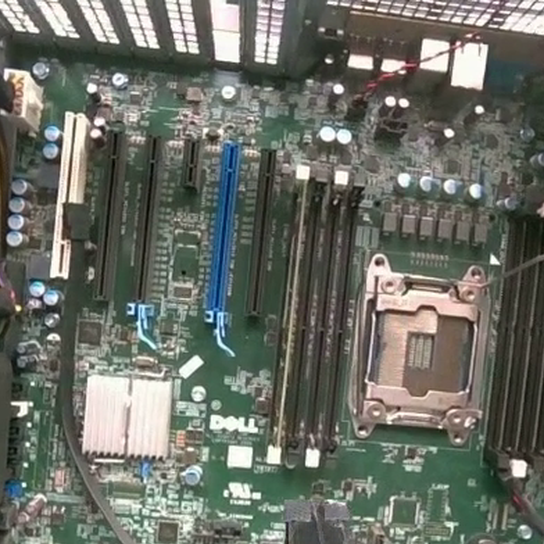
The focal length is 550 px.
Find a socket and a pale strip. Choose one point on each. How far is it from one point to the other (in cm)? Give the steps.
Socket: pixel (421, 347), depth ≈ 30.4 cm
Pale strip: pixel (286, 326), depth ≈ 29.7 cm
Difference in the image plane ≈ 7.6 cm
Depth difference = 30.4 - 29.7 = 0.7 cm
Distance = √(difference in the image plane² + depth difference²) = √(7.6² + 0.7²) = 7.6 cm
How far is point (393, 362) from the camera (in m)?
0.303
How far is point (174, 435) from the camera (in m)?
0.298
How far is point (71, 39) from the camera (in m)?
0.277
